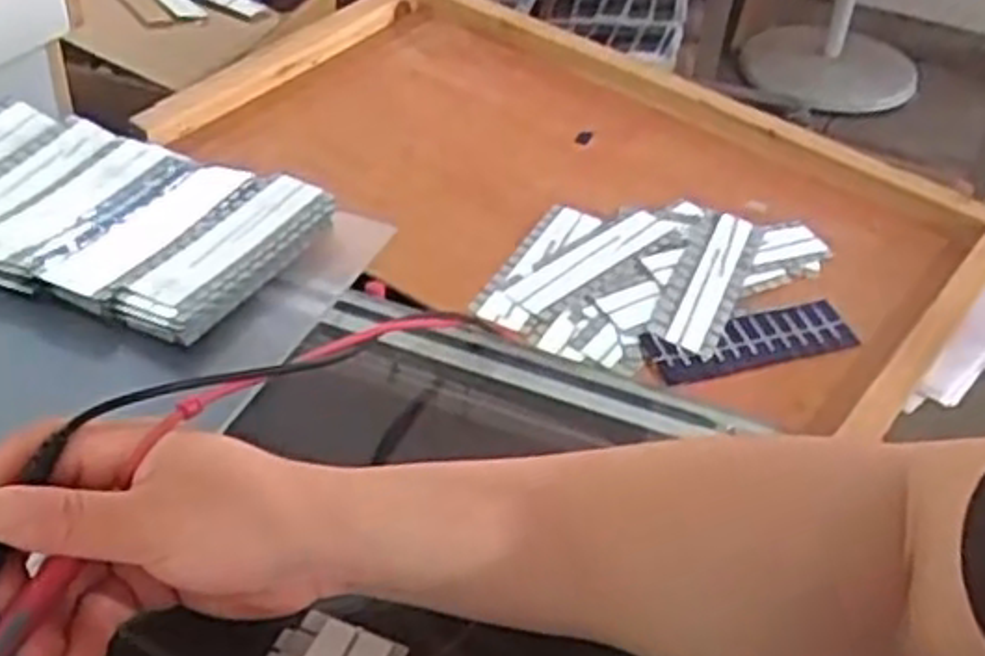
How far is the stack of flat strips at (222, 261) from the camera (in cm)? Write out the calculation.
Endpoints: (136, 330), (323, 191)
Physical span ≈ 11.2 cm
Span in pixels = √((323 − 136)² + (330 − 191)²) = 233 px
Focal length ≈ 1130 px
Depth = focal length × physical span ÷ span in pixels = 1130 × 11.2 ÷ 233 = 54.3 cm
